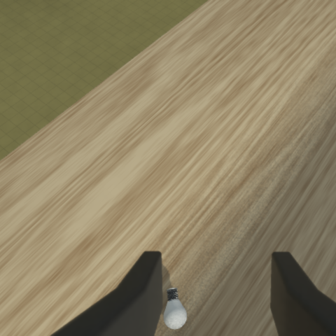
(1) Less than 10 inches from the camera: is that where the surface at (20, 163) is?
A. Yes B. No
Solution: B.
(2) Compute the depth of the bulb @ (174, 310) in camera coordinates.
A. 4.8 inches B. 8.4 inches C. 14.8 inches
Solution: C.
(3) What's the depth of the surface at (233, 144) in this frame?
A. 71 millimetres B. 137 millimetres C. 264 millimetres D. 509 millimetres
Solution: D.
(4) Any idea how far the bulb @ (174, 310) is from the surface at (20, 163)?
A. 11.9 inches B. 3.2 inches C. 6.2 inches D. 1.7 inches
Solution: A.
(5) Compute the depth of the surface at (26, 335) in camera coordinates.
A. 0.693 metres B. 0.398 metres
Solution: B.
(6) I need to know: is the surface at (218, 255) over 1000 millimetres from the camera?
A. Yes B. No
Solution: B.
